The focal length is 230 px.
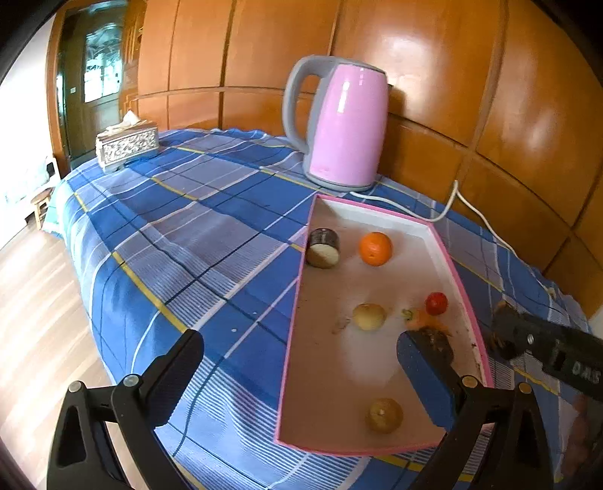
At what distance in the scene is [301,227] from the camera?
299 mm

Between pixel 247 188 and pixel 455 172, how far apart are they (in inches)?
17.94

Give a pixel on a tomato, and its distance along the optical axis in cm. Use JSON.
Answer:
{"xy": [436, 303], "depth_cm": 20.6}

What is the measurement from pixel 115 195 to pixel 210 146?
11.82 inches

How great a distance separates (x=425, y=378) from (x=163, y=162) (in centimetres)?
59.1

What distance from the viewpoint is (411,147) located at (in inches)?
17.37

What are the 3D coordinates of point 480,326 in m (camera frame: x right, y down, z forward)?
(0.231, 0.082, 0.221)

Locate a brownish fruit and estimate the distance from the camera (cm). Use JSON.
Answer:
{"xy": [384, 415], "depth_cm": 12.1}

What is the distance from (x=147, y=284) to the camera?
0.643 ft

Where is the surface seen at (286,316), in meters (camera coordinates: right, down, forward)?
(-0.011, 0.046, 0.196)

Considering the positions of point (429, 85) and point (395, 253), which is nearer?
point (395, 253)

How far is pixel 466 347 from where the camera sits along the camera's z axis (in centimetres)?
18.0

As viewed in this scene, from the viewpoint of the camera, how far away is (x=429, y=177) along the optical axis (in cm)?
45.7

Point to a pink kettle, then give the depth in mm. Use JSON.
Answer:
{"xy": [347, 124], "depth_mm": 320}

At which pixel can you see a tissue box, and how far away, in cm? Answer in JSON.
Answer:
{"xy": [126, 145], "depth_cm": 38.5}

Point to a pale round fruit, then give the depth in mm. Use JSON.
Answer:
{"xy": [369, 317], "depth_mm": 185}

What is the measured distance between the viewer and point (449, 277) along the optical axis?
0.241 metres

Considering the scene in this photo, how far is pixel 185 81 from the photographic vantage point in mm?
610

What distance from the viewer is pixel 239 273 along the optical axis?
0.226 metres

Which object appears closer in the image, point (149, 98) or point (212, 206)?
point (212, 206)

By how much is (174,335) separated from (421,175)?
561 mm

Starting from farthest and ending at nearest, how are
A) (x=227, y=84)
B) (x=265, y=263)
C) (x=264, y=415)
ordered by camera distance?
1. (x=227, y=84)
2. (x=265, y=263)
3. (x=264, y=415)
